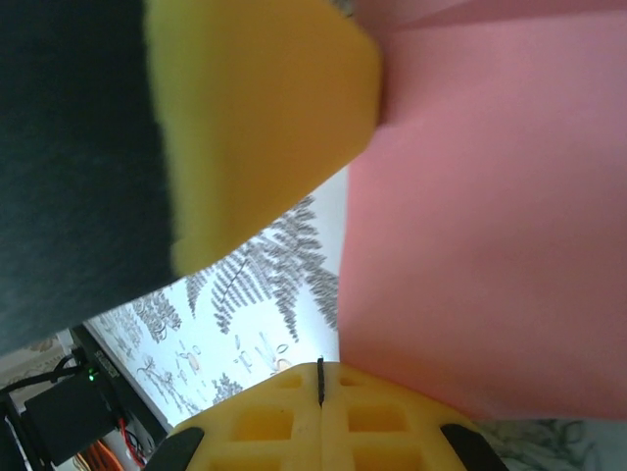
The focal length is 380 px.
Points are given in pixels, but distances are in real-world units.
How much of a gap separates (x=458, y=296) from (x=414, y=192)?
0.020 m

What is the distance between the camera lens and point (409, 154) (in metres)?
0.064

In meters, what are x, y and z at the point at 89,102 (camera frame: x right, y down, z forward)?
(-0.019, -0.011, 0.031)

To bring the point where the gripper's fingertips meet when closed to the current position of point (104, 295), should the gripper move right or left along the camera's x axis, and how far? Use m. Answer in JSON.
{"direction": "left", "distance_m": 0.022}

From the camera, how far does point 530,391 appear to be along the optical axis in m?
0.063

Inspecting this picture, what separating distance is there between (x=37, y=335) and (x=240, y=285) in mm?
84

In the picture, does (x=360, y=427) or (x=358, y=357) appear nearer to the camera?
(x=360, y=427)

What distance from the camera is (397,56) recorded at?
0.059 metres

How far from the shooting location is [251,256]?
0.110 m

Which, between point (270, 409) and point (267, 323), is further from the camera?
point (267, 323)

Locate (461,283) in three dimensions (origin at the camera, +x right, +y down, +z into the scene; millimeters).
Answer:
(25, 8, 65)

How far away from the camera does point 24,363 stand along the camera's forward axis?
1.920 feet

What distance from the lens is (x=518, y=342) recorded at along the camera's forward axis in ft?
0.202

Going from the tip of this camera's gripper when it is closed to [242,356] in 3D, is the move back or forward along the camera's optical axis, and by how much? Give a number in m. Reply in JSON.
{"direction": "forward", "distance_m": 0.046}

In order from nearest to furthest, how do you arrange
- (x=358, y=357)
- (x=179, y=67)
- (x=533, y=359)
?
(x=179, y=67)
(x=533, y=359)
(x=358, y=357)

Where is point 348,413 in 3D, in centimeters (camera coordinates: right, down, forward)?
(0.6, 3.2, 6.8)

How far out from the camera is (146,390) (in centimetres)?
28.4

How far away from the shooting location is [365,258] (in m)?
0.079

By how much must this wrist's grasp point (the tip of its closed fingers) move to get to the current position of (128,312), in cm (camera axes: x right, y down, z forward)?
(-11.8, 1.3, 14.4)

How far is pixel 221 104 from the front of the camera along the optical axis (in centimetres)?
3.6

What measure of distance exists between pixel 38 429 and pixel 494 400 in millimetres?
370

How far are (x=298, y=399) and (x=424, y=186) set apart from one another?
1.76 inches

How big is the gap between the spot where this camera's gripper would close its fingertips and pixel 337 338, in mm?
11

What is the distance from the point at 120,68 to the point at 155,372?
0.825 feet

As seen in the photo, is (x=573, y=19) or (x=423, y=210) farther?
(x=423, y=210)

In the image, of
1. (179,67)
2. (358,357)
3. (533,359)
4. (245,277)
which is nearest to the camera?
(179,67)
